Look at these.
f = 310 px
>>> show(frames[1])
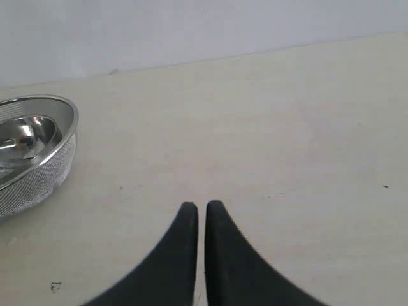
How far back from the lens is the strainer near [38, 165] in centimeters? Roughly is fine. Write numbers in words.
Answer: thirty-two centimetres
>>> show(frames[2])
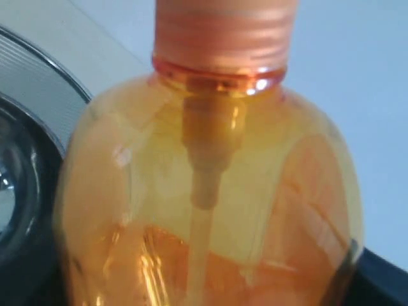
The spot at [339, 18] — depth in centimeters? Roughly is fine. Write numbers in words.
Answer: thirty-six centimetres
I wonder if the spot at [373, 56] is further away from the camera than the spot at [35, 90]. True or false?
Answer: true
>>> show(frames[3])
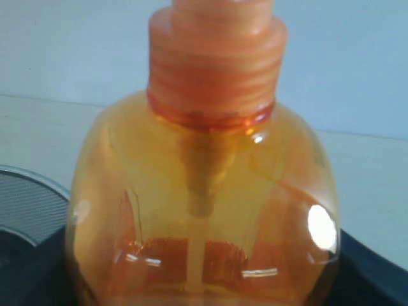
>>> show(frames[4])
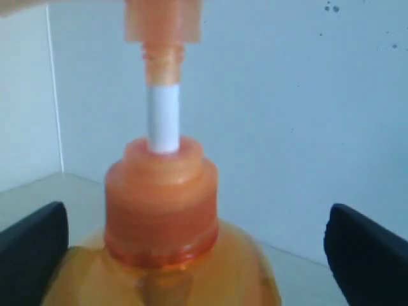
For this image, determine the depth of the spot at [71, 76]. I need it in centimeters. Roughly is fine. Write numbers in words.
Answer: fifty-eight centimetres
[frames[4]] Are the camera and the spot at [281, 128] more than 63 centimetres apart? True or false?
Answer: false
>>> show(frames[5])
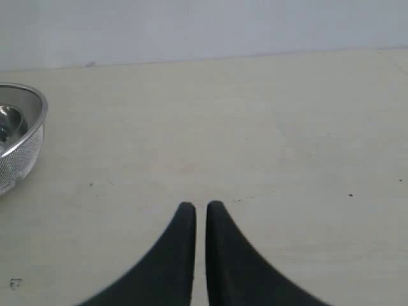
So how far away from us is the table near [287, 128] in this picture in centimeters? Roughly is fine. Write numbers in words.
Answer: forty-six centimetres
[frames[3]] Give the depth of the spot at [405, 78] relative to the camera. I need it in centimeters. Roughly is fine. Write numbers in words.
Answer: forty-two centimetres
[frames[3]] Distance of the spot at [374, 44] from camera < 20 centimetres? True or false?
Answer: false
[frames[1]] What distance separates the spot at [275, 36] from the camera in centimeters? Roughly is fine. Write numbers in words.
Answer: sixty-two centimetres
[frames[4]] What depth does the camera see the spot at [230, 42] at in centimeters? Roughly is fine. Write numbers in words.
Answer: forty centimetres
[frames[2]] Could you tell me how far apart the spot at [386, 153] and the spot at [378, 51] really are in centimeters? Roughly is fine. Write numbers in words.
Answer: thirteen centimetres
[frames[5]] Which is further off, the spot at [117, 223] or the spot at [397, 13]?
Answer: the spot at [397, 13]
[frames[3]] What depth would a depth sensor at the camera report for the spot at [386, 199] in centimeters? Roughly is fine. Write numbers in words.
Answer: thirty-nine centimetres
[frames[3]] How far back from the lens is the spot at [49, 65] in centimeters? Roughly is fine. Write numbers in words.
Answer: thirty-five centimetres
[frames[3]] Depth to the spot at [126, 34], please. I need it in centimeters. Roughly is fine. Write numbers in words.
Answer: thirty-four centimetres
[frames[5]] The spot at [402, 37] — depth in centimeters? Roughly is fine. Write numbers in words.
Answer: sixty-eight centimetres
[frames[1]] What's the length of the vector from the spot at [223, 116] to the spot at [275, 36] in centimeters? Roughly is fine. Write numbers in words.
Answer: twenty-six centimetres
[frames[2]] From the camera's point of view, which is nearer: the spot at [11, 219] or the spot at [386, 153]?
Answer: the spot at [11, 219]
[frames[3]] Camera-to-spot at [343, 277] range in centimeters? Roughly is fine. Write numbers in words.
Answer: seven centimetres
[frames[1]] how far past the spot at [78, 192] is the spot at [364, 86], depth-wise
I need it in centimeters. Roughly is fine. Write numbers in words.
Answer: ten centimetres
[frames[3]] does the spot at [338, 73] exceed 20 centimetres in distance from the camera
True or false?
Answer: true
